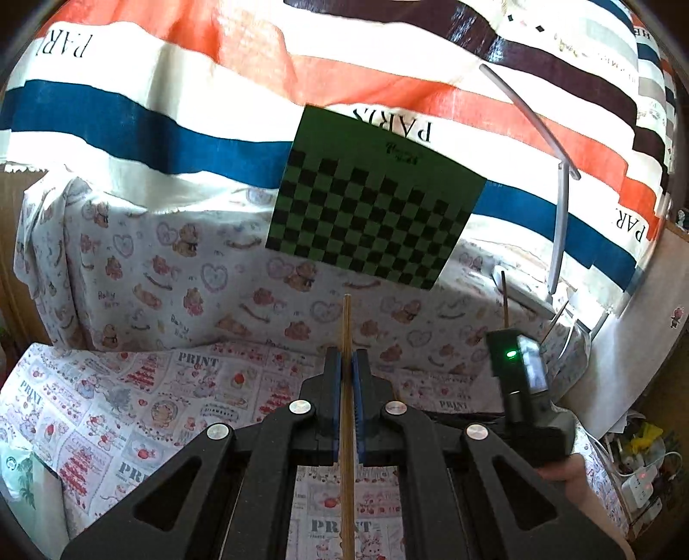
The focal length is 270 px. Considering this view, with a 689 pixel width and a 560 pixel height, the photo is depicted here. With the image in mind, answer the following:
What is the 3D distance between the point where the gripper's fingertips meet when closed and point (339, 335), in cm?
19.1

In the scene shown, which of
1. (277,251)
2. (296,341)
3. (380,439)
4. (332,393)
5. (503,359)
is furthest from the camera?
(296,341)

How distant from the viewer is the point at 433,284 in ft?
0.884

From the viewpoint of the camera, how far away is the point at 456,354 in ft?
1.204

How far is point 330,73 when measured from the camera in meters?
0.207

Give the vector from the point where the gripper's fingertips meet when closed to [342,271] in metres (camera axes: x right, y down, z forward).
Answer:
(-0.001, -0.052, 0.142)

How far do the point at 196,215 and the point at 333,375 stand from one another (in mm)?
231

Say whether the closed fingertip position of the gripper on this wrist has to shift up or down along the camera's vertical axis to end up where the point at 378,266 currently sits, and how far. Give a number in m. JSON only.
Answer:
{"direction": "up", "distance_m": 0.055}

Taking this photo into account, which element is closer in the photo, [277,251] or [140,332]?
[277,251]

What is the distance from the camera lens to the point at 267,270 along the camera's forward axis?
26.5cm

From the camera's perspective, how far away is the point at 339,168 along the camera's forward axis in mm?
197

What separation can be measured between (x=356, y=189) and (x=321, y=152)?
1.68 inches

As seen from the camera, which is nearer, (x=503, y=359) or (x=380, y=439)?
(x=380, y=439)

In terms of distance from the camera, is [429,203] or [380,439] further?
[429,203]

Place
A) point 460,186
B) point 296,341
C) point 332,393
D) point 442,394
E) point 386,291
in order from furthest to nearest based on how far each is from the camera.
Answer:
point 442,394 > point 296,341 > point 386,291 > point 460,186 > point 332,393

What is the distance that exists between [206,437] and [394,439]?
0.186 feet

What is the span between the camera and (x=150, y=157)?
7.69 inches

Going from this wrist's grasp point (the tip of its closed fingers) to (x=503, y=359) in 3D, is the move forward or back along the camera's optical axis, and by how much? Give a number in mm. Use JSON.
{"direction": "forward", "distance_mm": 43}

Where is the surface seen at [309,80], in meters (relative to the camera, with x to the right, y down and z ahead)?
(-0.035, -0.216, 0.211)

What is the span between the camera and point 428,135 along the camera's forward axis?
0.323 meters

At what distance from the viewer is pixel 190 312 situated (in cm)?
27.3

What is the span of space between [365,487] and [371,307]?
0.197 m

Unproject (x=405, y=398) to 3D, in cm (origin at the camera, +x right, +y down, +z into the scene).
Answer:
(8.2, 14.6, 32.2)

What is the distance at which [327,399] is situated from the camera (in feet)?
0.280

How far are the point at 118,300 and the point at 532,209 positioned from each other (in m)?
0.654

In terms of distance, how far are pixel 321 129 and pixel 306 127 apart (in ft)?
0.038

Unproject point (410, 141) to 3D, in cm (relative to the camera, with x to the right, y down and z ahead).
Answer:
(5.5, -11.9, 18.7)
